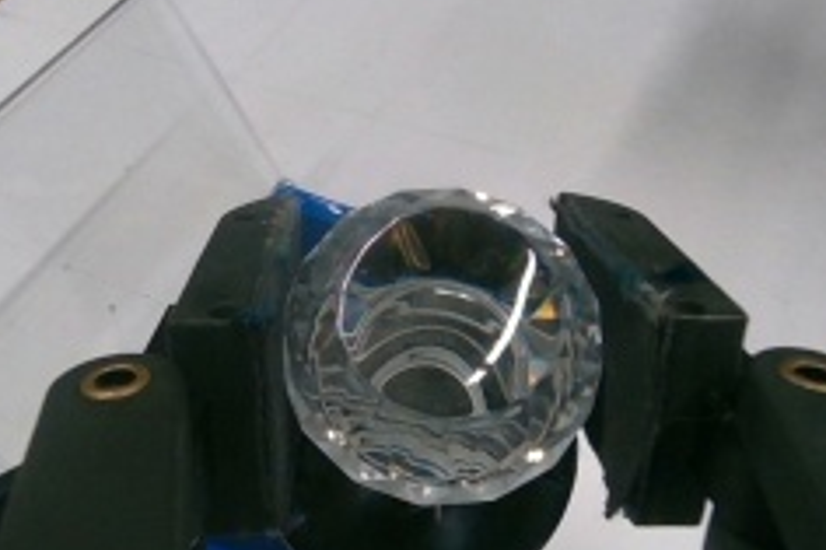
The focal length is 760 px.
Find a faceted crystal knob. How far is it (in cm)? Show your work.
Location: (442, 310)
Edges: (444, 190), (444, 502)
Span in pixels = 502 - 190 = 312 px
Physical span ≈ 3.9 cm
Distance from the camera = focal length × physical span / span in pixels = 760 × 3.9 / 312 = 9.5 cm
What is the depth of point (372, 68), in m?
0.346
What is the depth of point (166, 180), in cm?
31.1
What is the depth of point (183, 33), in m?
0.247
